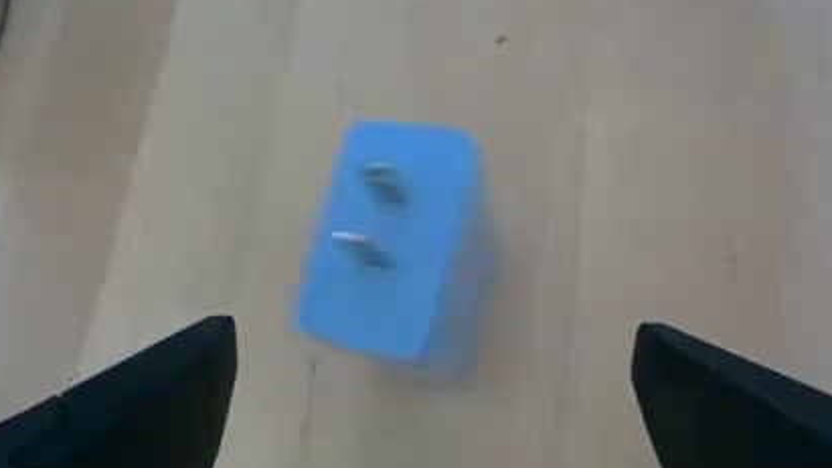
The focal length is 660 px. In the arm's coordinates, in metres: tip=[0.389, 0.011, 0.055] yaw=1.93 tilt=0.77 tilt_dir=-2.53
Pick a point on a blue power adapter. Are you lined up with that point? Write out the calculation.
Blue power adapter: pixel (395, 242)
Where the gripper would land if lowered vertically: (440, 360)
Error right in the image ≈ -0.006 m
Error up in the image ≈ 0.021 m
Image right, in the arm's axes = (cos(yaw), sin(yaw)) = (cos(1.93), sin(1.93)) = (-0.352, 0.936)
Image up, in the arm's axes = (-sin(yaw), cos(yaw)) = (-0.936, -0.352)
Move = error right × image right + error up × image up = -0.006 × (-0.352, 0.936) + 0.021 × (-0.936, -0.352) = (-0.018, -0.013) m
New position = tip + move = (0.389, 0.011) + (-0.018, -0.013) = (0.371, -0.002) m
Distance to move = √((-0.018)² + (-0.013)²) = 0.022 m
Lined up (within 0.02 m)? 0.022 ≥ 0.02, so no
